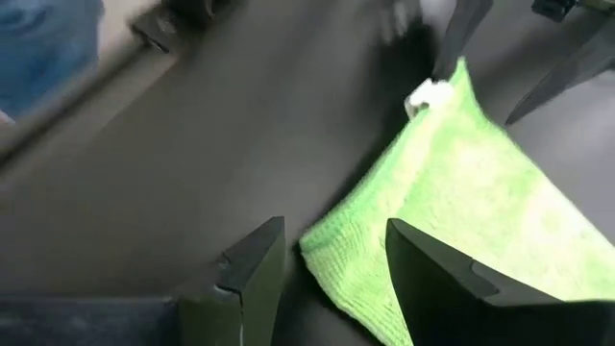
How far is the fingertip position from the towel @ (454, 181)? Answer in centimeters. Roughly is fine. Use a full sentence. The gap from the gripper tips to the towel @ (454, 181) is around 9 centimeters.
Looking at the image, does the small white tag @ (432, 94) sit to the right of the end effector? Yep.
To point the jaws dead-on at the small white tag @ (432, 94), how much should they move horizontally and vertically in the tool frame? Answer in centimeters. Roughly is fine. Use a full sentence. Move the gripper 6 centimeters to the right and 4 centimeters up.
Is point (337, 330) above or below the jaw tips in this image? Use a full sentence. Point (337, 330) appears below the jaw tips in the image.
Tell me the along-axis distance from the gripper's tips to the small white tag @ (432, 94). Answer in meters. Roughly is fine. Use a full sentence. The small white tag @ (432, 94) lies ahead of the gripper tips, along the gripper axis, by 0.07 meters.
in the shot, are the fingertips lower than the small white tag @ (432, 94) Yep.
